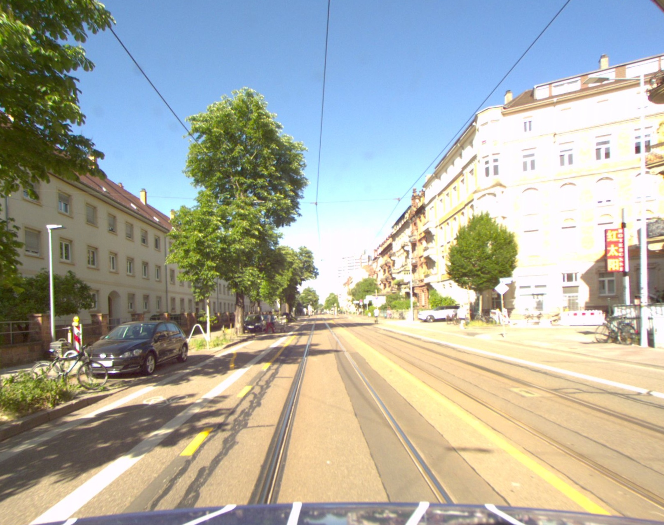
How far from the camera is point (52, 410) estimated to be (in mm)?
5740

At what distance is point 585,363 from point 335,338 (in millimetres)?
12985

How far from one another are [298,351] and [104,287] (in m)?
18.4

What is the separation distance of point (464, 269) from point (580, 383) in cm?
2458

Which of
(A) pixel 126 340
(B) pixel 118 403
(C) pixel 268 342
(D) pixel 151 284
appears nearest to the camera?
(B) pixel 118 403

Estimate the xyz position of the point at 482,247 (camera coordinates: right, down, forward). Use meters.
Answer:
(11.85, -0.98, 31.89)

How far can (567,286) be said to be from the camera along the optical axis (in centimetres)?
3545

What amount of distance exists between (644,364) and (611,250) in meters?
5.88

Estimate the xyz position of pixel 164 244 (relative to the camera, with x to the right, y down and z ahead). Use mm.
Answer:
(-17156, -1754, 37301)

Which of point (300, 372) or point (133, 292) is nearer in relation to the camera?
point (300, 372)

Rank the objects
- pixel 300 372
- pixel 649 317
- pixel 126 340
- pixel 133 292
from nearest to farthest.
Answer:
pixel 300 372 < pixel 126 340 < pixel 649 317 < pixel 133 292

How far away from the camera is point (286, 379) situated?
29.5 ft

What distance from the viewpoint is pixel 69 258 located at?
73.9 feet

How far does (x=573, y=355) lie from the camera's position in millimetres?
12616

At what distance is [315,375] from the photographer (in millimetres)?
9664

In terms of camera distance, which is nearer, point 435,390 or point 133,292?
point 435,390

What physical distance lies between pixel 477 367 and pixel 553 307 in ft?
96.7

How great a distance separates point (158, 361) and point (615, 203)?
3888 centimetres

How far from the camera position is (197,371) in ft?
35.4

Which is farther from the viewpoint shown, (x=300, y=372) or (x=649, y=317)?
(x=649, y=317)

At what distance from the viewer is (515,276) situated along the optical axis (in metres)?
36.8

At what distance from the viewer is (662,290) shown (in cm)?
3327

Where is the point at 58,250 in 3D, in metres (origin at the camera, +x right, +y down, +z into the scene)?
(-16.44, -0.70, 21.32)
